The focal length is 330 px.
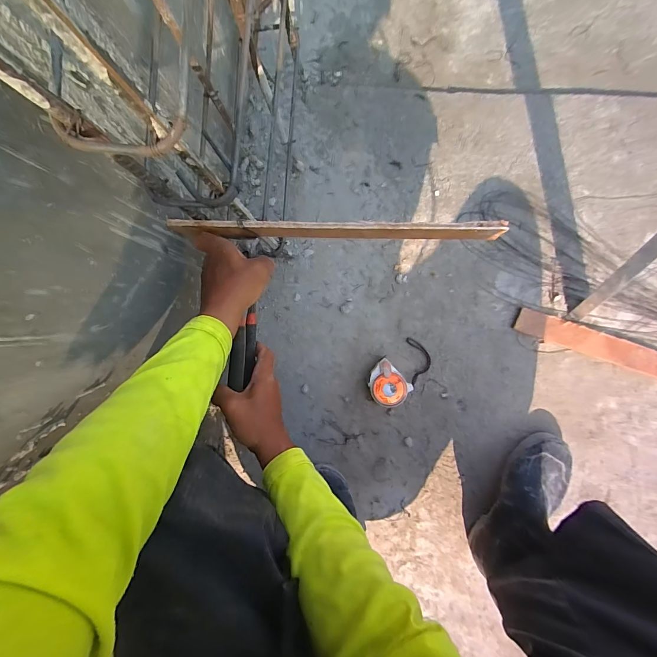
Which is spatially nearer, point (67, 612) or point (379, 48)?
point (67, 612)

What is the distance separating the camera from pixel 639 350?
56.9 cm

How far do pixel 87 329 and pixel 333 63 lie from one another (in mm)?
641

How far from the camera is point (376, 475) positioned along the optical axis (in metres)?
0.608

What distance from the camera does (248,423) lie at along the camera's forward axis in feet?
1.190

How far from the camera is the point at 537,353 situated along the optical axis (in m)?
0.590

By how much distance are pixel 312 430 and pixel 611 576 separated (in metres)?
0.423

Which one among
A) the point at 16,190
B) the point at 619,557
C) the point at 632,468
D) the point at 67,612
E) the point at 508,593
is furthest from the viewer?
the point at 632,468

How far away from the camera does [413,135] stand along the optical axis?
60.0 centimetres

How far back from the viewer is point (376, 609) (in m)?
0.264

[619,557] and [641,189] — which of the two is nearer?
[619,557]

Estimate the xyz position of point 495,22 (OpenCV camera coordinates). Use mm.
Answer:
(291, -536, 614)

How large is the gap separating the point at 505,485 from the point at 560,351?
0.787ft

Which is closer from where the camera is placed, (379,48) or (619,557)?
(619,557)

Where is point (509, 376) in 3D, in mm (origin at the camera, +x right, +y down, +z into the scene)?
(310, 84, 593)

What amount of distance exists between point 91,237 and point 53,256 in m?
0.043

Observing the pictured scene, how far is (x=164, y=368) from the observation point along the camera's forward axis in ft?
0.872

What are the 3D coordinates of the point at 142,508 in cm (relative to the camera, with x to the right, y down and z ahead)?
(-12.8, 12.4, 21.8)

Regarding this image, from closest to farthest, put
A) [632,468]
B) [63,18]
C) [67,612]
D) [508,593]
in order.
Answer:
[63,18] → [67,612] → [508,593] → [632,468]

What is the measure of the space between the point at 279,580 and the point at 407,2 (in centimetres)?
89.9

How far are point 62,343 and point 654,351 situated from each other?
797mm

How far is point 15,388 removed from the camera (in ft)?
0.724

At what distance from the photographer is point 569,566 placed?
0.401 metres
